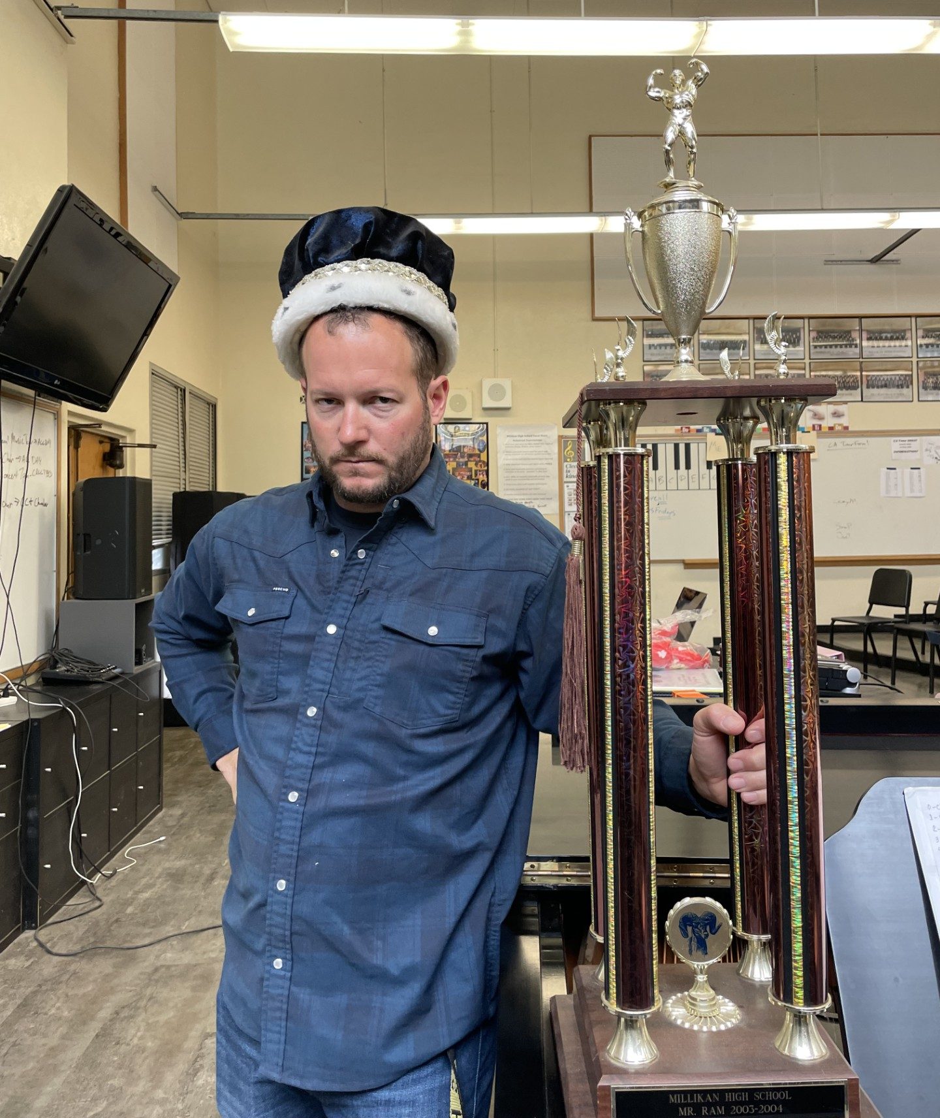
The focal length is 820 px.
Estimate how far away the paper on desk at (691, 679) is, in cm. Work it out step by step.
Endpoints: (652, 681), (722, 681)
True span ≈ 21.8 cm
Span in the image = 722 - 652 = 70 px
Depth = focal length · true span / span in the image = 820 · 21.8 / 70 = 255.4 cm
